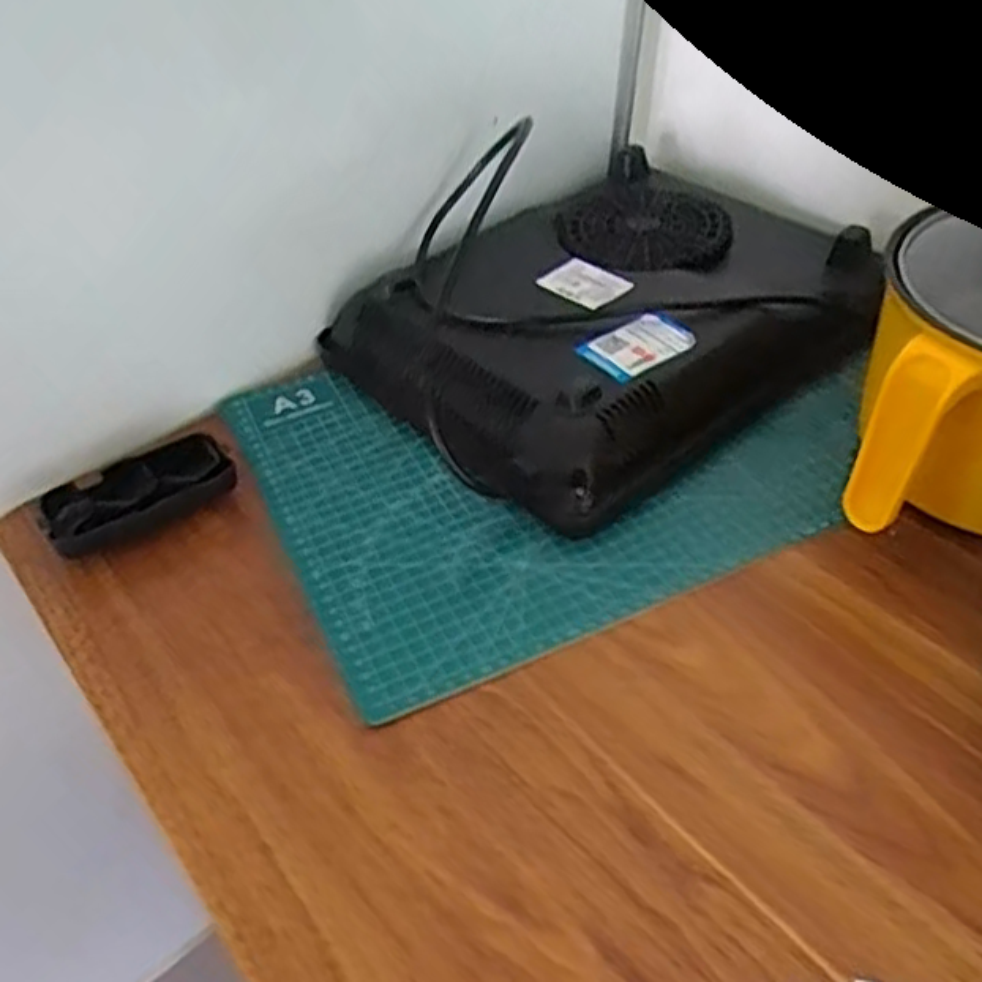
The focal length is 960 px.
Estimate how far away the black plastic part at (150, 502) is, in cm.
57.6
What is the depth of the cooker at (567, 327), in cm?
66.8
